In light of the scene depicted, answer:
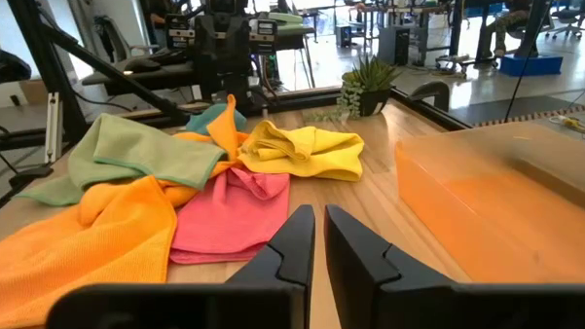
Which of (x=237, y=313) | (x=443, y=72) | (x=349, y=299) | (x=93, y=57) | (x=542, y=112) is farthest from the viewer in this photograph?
(x=443, y=72)

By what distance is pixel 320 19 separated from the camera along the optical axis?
4.47 meters

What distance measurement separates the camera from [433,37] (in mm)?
4633

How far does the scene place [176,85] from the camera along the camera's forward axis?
3.533 feet

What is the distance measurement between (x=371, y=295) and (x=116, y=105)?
36.58 inches

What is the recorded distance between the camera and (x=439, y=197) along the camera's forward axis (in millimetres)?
303

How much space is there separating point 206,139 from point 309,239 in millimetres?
500

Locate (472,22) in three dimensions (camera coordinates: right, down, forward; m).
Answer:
(2.512, -1.974, 4.345)

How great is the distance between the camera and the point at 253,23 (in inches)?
21.10

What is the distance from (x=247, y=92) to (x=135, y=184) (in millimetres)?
408

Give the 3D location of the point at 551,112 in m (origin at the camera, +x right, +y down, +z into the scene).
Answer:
(2.487, -0.500, 2.992)

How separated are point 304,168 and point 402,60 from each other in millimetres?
4728

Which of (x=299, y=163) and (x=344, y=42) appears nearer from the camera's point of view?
(x=299, y=163)

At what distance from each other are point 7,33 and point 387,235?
4061 mm

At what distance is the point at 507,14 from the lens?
3.89m

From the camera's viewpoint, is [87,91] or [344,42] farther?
[344,42]

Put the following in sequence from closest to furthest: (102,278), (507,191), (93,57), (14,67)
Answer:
(102,278), (507,191), (93,57), (14,67)

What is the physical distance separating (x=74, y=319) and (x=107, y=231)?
1.109ft

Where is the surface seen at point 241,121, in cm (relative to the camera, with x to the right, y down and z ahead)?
(-10.3, -8.8, 64.2)

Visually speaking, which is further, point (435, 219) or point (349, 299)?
point (435, 219)

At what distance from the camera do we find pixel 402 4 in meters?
4.38

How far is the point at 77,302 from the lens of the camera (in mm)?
35

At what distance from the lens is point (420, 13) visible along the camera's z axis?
14.617 feet
